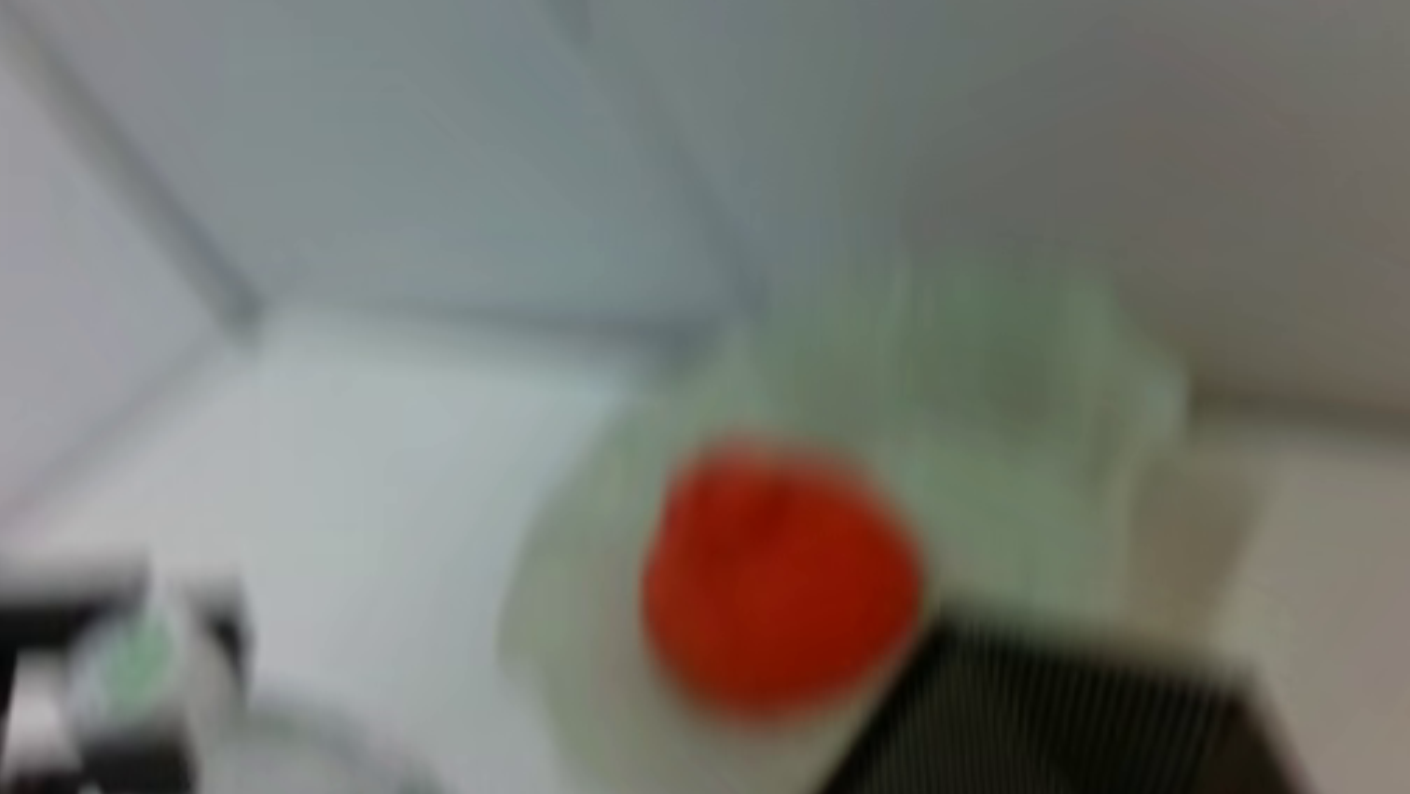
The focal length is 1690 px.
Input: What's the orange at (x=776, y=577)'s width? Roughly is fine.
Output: Roughly 3 inches.
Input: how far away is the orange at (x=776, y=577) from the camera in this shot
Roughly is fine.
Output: Its depth is about 19 inches.
